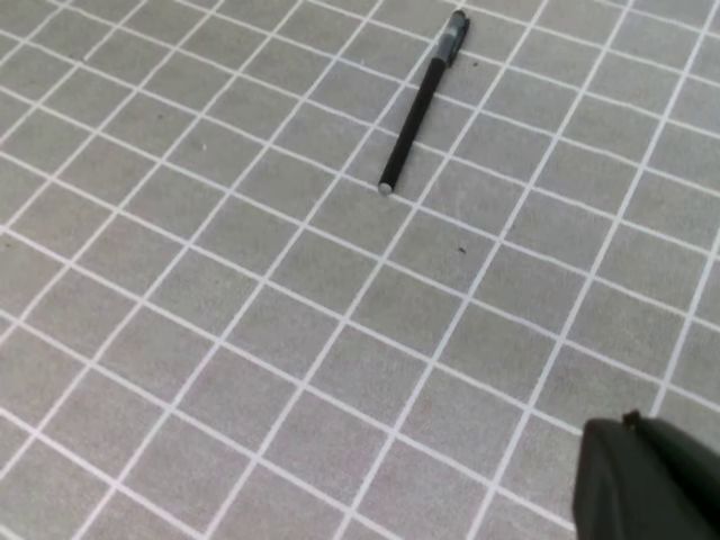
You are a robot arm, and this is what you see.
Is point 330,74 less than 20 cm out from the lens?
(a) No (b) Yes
a
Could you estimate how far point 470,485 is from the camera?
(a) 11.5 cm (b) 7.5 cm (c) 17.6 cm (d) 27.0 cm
d
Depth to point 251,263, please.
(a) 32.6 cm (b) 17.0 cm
a
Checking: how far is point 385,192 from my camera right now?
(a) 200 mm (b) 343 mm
b
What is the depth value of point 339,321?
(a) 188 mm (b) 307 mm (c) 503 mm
b
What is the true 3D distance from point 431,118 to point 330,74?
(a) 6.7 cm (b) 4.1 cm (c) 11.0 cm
a
